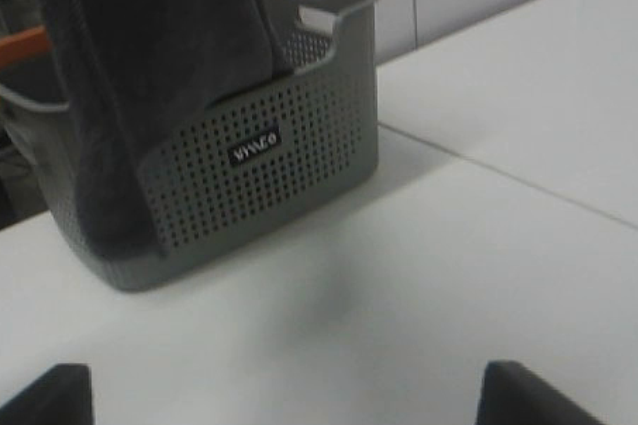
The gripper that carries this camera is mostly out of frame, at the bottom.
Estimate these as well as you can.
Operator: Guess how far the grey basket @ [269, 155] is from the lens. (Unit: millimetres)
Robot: 555 mm
